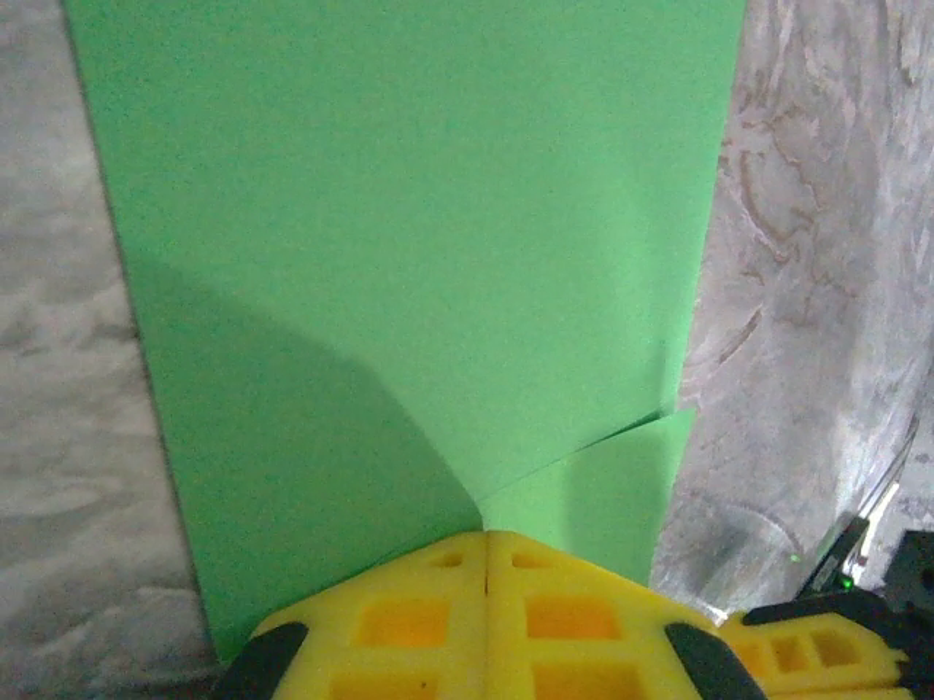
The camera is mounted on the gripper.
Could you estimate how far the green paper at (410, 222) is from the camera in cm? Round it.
roughly 6 cm
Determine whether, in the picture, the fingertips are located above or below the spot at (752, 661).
above
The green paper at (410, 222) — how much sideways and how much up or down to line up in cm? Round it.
1 cm to the left; 6 cm up
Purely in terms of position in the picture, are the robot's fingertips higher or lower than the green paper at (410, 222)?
lower
